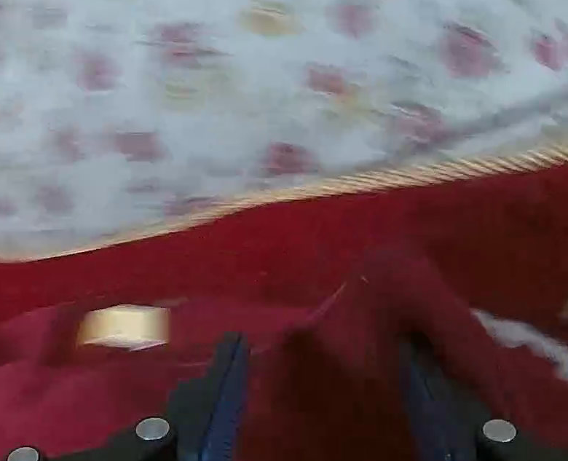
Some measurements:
What's the camera depth reading for the tan label at (121, 326)? A rough figure will do. Tell me briefly. Answer: Somewhere near 0.22 metres.
Tell me how far it is between point (438, 73) and the tan label at (121, 326). A rough figure will do. Tell me briefly. Answer: 0.21 metres or so.
Which would the camera see as farther away: point (253, 320) or point (308, 166)? Tell me briefly. Answer: Point (308, 166) is farther.
Say the depth of point (97, 309). A rough figure will do. Tell me briefly. Answer: It's roughly 0.25 metres from the lens.
Depth to point (438, 73), please. A rough figure will do. Tell me briefly. Answer: Maybe 0.21 metres.
How far does the camera sit from point (34, 192)? A rough figure will do. Tell me briefly. Answer: The depth is 0.31 metres.
